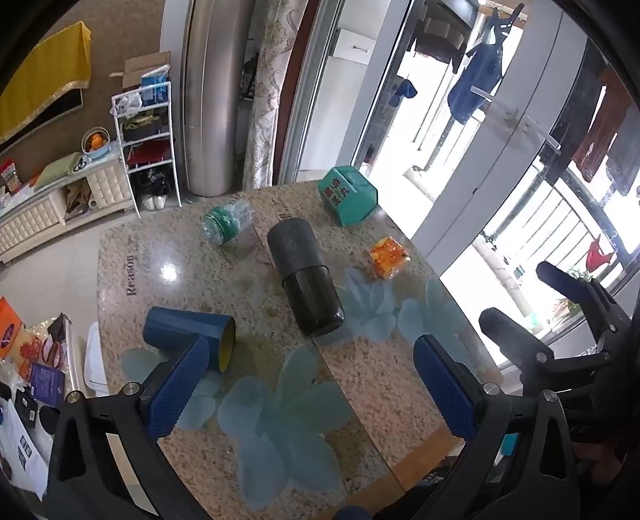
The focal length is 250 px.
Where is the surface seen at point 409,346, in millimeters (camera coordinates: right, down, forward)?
(159, 133, 375)

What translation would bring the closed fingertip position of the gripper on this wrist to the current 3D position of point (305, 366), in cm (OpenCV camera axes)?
(-1.3, 10.4, 19.2)

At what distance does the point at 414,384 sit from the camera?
0.335 m

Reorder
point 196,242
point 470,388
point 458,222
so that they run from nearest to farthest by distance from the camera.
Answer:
point 470,388
point 196,242
point 458,222

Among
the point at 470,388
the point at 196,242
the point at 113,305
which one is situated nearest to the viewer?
the point at 470,388

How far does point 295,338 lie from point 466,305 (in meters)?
1.633

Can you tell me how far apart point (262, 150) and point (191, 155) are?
0.441 m

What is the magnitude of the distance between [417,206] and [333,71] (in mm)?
1441

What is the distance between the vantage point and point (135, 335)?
280 mm

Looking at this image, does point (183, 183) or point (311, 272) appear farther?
point (183, 183)

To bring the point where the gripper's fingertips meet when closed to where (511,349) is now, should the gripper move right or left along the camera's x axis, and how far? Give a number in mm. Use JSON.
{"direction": "right", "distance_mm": 118}

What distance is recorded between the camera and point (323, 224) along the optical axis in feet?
1.631

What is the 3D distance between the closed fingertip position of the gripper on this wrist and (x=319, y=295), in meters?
0.191

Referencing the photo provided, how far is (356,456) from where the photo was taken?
0.837ft

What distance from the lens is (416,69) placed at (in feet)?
4.481

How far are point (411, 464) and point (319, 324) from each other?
0.859 ft

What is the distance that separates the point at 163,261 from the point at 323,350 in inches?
11.84

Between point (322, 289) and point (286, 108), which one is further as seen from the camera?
point (286, 108)

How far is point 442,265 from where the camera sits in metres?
0.766

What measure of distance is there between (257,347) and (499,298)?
82.70 inches

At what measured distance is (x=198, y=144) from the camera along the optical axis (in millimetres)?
1176

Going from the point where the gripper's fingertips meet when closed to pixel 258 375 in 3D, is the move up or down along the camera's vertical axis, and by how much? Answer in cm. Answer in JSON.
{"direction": "down", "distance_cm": 11.1}

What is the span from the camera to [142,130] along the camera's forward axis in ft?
2.893

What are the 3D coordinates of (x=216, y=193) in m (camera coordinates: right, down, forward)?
(-0.651, -0.480, 1.481)

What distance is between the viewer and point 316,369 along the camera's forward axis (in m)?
0.323

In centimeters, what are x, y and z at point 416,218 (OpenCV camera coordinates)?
(87.9, -42.0, 198.2)
